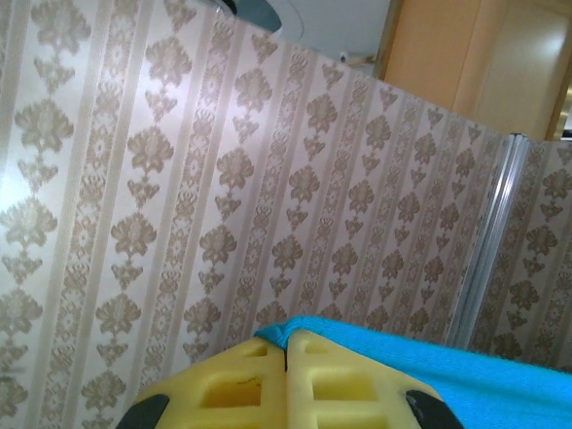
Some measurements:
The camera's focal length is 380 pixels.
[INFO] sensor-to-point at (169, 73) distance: 55.9 cm
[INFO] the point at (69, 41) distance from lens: 49.1 cm
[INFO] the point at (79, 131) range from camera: 52.1 cm
